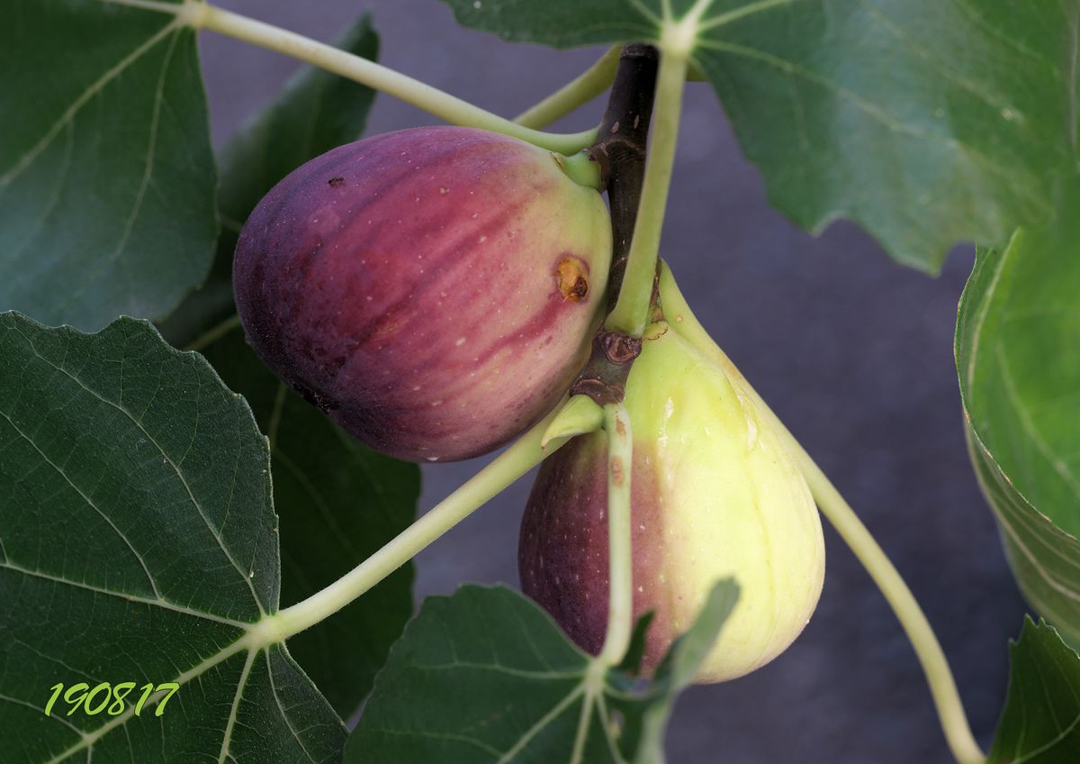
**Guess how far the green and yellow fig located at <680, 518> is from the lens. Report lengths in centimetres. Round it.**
25 centimetres

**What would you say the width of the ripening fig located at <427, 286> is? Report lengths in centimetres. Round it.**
5 centimetres

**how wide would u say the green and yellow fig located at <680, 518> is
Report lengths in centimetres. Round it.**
4 centimetres

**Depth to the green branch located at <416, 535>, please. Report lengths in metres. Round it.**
0.25 metres

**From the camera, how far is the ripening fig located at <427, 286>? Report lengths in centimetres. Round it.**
24 centimetres

